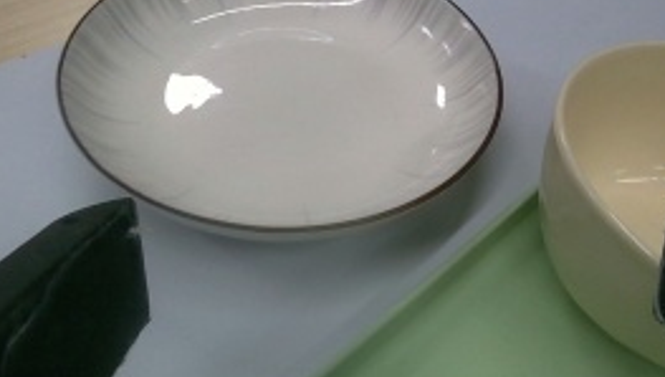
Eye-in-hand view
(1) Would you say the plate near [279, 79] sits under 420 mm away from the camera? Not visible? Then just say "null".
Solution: yes
